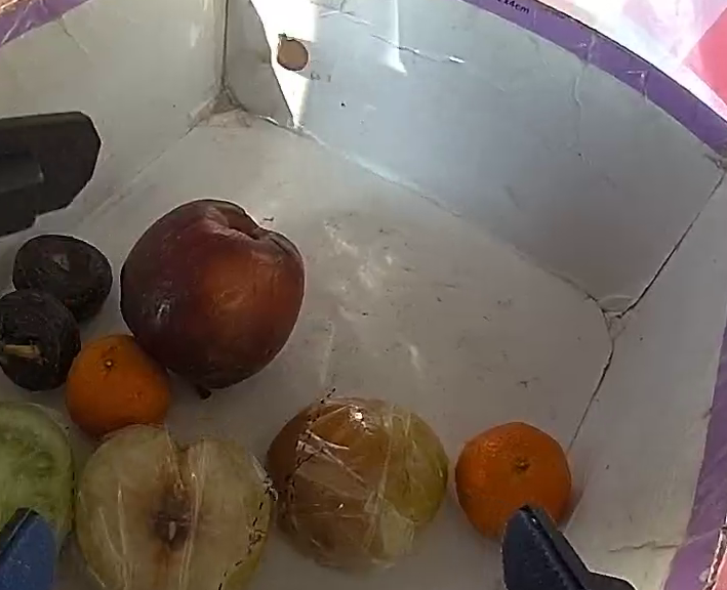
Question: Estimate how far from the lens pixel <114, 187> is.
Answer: Approximately 0.286 m.

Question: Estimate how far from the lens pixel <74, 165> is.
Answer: Approximately 0.103 m.

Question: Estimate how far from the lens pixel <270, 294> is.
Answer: Approximately 0.207 m.

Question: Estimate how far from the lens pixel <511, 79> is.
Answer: Approximately 0.250 m.

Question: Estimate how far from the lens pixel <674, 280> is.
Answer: Approximately 0.229 m.

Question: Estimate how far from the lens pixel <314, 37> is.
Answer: Approximately 0.285 m.

